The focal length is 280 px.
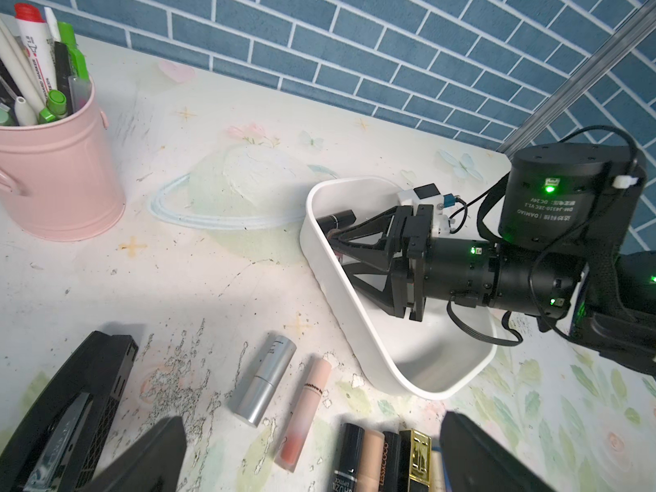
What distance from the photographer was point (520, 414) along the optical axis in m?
0.357

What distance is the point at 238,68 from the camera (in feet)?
1.673

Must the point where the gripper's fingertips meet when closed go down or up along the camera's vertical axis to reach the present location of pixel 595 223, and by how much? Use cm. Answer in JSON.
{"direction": "up", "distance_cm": 6.9}

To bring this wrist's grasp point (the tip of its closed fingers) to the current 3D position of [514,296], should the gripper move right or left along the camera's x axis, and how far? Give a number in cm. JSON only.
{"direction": "right", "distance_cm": 15.4}

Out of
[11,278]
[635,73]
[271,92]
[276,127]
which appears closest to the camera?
[11,278]

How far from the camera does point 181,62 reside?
44.5 centimetres

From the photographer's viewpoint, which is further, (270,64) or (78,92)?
(270,64)

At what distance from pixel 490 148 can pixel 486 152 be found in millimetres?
80

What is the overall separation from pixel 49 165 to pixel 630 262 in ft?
1.412

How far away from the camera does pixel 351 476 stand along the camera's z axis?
0.230 meters

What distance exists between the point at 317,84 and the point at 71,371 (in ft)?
1.851

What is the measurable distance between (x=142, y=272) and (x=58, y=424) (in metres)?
0.127

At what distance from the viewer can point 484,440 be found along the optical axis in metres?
0.075

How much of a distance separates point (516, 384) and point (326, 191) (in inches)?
13.91

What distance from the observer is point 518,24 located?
0.562 m

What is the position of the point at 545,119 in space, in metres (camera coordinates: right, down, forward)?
(0.524, -0.284, 0.723)

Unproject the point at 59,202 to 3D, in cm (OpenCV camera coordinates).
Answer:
(-22.0, -3.4, 21.5)

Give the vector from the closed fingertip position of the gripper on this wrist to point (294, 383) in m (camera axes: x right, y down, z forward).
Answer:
(-0.029, 0.073, 0.174)

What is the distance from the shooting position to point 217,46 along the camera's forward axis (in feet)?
1.565

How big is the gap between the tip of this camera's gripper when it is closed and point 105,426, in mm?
191

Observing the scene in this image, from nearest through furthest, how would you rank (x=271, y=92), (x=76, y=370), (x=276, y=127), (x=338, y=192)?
(x=76, y=370)
(x=338, y=192)
(x=276, y=127)
(x=271, y=92)

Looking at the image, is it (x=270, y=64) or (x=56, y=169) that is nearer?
(x=56, y=169)

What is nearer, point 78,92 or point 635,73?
point 78,92

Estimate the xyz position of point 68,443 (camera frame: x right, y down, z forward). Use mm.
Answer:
(-170, 120, 162)

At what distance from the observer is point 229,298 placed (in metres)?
0.282

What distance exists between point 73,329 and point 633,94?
0.959 m

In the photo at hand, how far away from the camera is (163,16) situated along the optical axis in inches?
17.04
